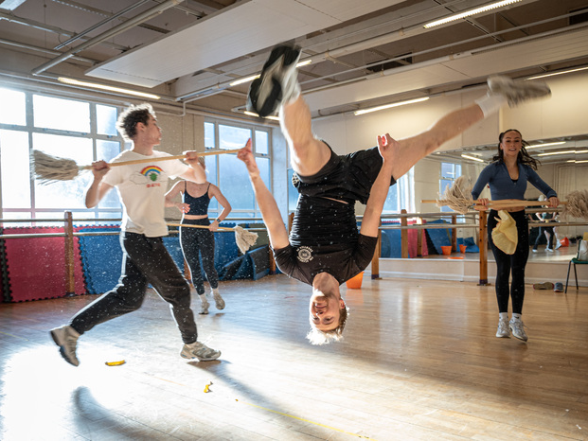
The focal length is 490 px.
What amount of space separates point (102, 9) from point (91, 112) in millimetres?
2530

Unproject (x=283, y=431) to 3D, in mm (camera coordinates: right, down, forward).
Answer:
(-49, 987, 2296)

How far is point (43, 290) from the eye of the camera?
7400mm

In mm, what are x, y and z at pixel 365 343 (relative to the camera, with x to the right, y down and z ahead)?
(576, 1002, 3966)

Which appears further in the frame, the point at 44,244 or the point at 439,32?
the point at 439,32

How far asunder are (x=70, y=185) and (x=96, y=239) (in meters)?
2.09

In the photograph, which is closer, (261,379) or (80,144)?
(261,379)

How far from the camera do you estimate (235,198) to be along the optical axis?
12708 mm

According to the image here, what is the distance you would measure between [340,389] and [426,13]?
18.7 feet

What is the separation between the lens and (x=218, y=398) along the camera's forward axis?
2.77 meters

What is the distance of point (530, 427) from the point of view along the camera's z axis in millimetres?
2252

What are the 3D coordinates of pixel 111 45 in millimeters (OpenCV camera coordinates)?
(-3140, -3003, 8462)

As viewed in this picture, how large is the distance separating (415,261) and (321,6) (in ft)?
17.0

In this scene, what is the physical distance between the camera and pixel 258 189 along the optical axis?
99.9 inches

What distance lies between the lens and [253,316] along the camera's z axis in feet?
17.8

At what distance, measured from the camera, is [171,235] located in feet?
30.0

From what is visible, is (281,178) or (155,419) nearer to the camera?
(155,419)

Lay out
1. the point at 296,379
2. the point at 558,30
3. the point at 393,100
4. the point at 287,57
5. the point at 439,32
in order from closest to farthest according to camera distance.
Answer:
1. the point at 287,57
2. the point at 296,379
3. the point at 558,30
4. the point at 439,32
5. the point at 393,100

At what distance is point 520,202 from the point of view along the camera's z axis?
12.3ft

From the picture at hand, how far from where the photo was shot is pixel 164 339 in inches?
171

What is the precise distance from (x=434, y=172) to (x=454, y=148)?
93 cm

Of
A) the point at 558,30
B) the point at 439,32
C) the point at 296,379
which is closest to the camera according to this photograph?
the point at 296,379

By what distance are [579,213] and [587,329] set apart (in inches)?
46.3
